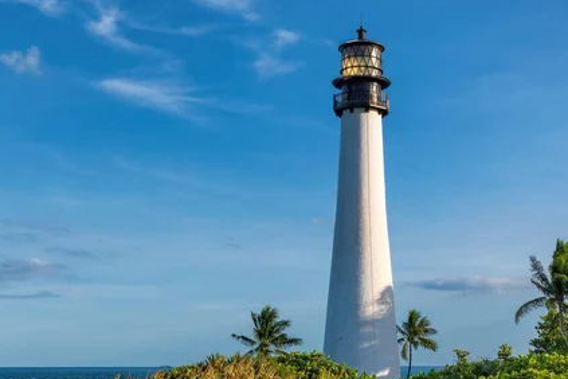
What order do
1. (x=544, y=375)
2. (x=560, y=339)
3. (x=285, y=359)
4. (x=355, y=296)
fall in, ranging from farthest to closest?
(x=560, y=339) → (x=355, y=296) → (x=285, y=359) → (x=544, y=375)

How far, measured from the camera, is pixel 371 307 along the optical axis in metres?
25.8

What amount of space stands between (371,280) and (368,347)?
8.12 ft

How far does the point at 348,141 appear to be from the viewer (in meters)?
27.1

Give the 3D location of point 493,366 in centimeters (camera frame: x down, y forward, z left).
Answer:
(362, 1452, -429)

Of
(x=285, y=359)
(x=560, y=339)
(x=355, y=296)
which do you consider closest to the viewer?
(x=285, y=359)

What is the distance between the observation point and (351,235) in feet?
85.8

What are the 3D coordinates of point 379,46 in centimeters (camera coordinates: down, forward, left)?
(-577, 2856, -384)

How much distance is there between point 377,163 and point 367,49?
4819 millimetres

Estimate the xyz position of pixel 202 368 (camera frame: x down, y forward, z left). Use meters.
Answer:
(3.34, 13.08, 1.53)

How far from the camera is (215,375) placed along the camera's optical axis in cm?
1082

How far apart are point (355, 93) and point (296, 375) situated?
52.1 ft

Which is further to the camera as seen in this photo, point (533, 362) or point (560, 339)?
point (560, 339)

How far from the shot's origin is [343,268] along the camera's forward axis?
85.7 feet

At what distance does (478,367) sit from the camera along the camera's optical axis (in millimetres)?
14587

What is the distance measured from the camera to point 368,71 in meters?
27.8

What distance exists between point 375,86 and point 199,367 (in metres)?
17.0

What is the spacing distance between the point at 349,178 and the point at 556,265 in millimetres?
19155

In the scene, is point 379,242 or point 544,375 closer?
point 544,375

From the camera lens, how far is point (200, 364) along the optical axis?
542 inches

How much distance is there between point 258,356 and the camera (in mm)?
14379

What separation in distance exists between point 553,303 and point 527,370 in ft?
97.2

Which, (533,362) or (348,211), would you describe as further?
(348,211)
